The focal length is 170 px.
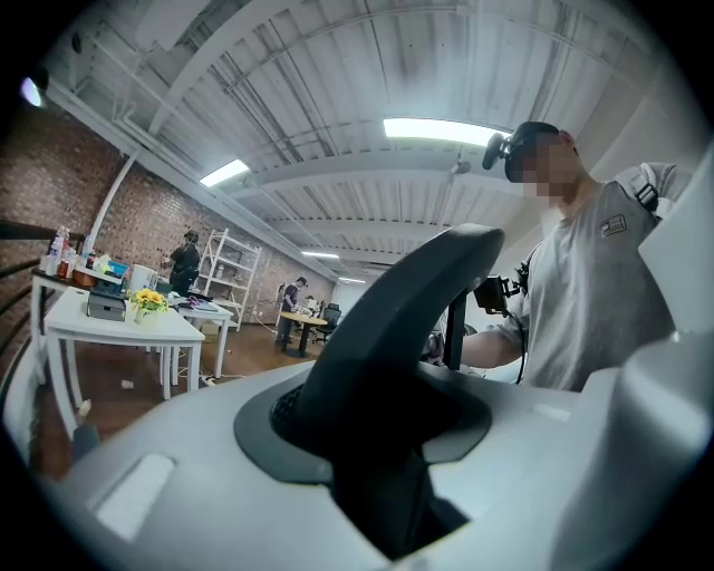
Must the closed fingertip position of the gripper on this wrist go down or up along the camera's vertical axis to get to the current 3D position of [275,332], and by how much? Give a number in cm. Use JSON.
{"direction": "down", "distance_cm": 135.9}

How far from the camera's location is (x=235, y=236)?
3.540m

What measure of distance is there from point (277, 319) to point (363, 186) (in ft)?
16.200

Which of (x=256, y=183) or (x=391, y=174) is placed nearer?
(x=391, y=174)

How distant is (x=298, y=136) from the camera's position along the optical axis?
171.1 centimetres

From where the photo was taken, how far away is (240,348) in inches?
99.04

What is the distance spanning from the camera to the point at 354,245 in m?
5.076

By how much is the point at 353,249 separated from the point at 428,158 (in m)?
3.846

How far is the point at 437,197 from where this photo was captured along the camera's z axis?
238.5 cm

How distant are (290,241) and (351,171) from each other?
383.0 centimetres

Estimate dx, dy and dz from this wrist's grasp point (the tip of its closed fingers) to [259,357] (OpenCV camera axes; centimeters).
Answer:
(-167.9, 121.5, 234.0)

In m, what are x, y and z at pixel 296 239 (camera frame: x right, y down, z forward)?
(-2.001, -1.361, 5.092)

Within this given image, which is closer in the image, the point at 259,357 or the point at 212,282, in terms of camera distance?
the point at 259,357

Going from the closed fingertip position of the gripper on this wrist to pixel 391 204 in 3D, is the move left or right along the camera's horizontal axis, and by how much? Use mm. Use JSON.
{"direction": "right", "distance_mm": 564}

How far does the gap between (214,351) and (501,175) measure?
4.358 metres

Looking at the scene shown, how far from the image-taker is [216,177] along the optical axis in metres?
1.746

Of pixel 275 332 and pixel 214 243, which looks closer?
pixel 214 243

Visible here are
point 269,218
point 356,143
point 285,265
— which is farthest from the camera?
point 285,265

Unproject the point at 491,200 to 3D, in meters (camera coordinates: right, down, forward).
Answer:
(2.022, -1.255, 2.045)

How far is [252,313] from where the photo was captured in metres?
4.394

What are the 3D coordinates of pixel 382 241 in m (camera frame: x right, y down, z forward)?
(0.613, -1.089, 4.429)

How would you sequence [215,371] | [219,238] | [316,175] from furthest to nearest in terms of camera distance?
[219,238] → [316,175] → [215,371]

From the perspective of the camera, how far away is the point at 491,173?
135.2 cm

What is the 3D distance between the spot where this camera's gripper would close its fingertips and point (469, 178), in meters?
2.173

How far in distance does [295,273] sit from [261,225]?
230.0cm

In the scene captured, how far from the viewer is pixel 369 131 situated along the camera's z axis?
1545mm

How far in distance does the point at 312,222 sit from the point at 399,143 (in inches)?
111.92
